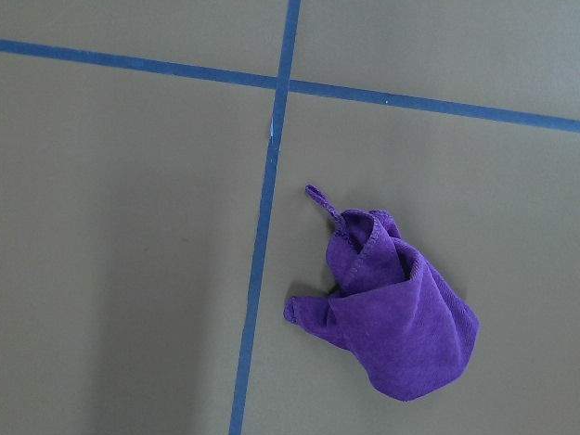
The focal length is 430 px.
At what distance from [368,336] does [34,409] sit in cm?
28.3

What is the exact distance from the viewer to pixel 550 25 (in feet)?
1.18

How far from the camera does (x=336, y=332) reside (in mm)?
330

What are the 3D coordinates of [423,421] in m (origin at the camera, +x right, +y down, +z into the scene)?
(0.113, 0.173, 0.365)

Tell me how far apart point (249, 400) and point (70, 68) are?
0.31 metres

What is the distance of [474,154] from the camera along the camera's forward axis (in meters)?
0.36

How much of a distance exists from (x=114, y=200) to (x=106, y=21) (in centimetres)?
14.8

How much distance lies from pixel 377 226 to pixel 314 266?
0.259 ft

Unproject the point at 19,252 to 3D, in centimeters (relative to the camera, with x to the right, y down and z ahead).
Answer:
(-22.2, 2.9, 35.3)

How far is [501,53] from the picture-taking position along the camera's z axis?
1.181ft

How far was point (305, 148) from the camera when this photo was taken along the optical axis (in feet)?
1.17

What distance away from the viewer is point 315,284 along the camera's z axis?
0.36 m

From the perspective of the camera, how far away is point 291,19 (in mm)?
355

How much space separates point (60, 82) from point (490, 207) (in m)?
0.37

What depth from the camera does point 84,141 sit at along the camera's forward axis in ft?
1.16

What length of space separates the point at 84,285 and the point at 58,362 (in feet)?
0.22

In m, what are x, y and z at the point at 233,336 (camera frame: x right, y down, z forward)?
(-0.047, 0.099, 0.359)

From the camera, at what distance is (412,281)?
0.28 meters
